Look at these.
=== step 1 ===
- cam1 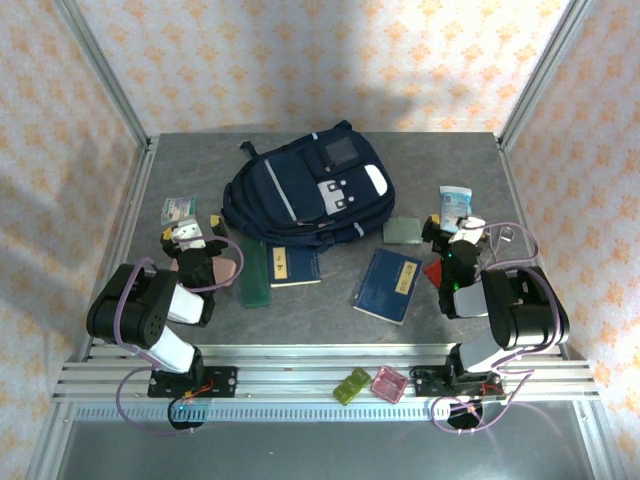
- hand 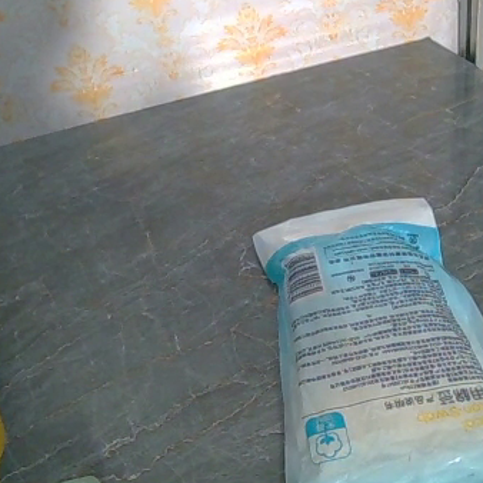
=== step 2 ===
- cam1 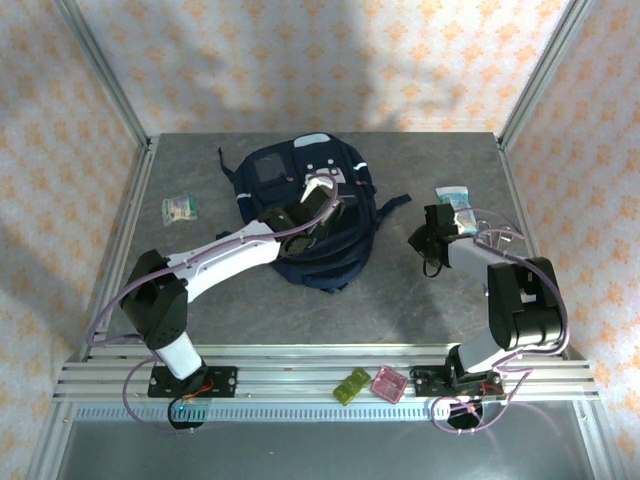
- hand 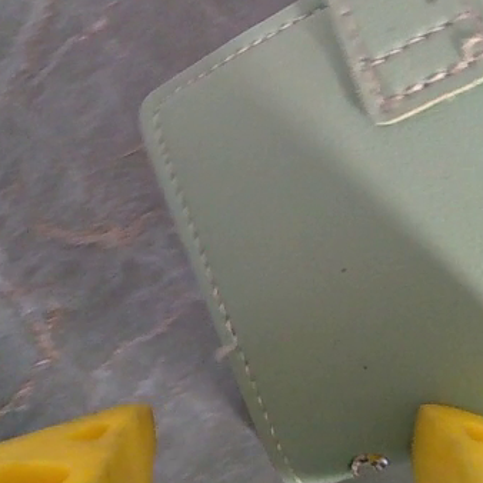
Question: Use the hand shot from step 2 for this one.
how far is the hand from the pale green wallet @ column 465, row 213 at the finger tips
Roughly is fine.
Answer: 5 centimetres

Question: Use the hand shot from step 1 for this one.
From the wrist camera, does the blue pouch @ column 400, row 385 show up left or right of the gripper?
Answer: right

